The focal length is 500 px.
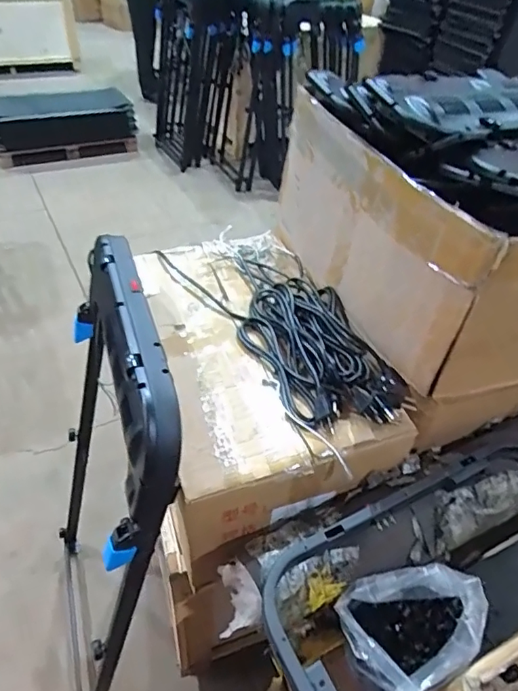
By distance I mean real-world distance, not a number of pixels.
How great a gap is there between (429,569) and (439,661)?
0.104 meters

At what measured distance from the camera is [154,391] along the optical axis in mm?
612

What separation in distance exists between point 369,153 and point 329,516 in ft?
1.637

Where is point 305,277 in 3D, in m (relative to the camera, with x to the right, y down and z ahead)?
(0.086, -0.127, 0.931)

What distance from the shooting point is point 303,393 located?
2.414 ft

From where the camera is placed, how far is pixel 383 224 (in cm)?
70.1

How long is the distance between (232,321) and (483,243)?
1.361 ft

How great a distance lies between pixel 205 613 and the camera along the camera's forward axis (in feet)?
3.968

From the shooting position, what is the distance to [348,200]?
0.789 meters

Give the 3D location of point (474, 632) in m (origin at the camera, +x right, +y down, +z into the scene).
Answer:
(0.272, 0.363, 0.633)

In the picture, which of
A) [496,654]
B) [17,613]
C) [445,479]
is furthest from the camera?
[17,613]

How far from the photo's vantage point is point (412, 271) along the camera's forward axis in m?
0.685

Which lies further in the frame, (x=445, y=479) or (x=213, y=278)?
(x=213, y=278)

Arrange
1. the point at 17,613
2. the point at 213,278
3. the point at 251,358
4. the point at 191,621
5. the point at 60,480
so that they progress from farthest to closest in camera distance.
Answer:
the point at 60,480 → the point at 17,613 → the point at 191,621 → the point at 213,278 → the point at 251,358

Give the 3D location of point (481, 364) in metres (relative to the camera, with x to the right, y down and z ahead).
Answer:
(0.311, 0.026, 0.699)

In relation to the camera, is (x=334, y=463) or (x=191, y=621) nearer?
(x=334, y=463)

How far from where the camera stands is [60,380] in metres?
2.037

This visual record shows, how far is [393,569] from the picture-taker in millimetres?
674

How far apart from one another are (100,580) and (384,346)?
120.8cm

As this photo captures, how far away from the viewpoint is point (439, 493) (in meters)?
0.709

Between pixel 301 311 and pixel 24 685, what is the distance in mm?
1211

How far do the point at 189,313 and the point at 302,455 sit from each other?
1.100ft

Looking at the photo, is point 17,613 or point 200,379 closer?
point 200,379
